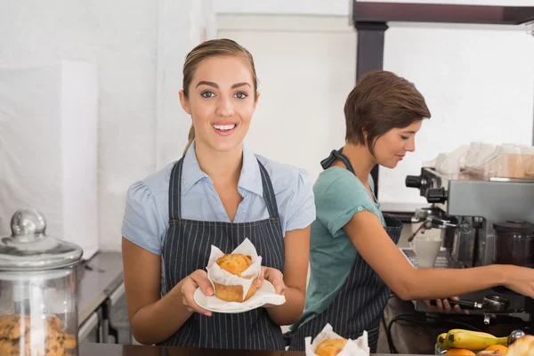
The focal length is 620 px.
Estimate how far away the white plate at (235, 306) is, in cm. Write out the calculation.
Edges: (197, 305), (282, 295)
True span ≈ 17.5 cm
Apparent span = sqrt((282 - 197)^2 + (305 - 295)^2) = 86 px
Depth = focal length * true span / apparent span = 620 * 17.5 / 86 = 126.2 cm
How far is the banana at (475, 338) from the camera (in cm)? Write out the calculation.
Edges: (444, 338), (507, 343)
True span ≈ 15.3 cm
Apparent span = sqrt((507 - 444)^2 + (343 - 338)^2) = 63 px
Depth = focal length * true span / apparent span = 620 * 15.3 / 63 = 150.6 cm
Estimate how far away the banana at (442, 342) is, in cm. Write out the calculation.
Edges: (442, 332), (443, 349)
True span ≈ 4.0 cm
Apparent span = sqrt((443 - 442)^2 + (349 - 332)^2) = 17 px
Depth = focal length * true span / apparent span = 620 * 4.0 / 17 = 145.9 cm
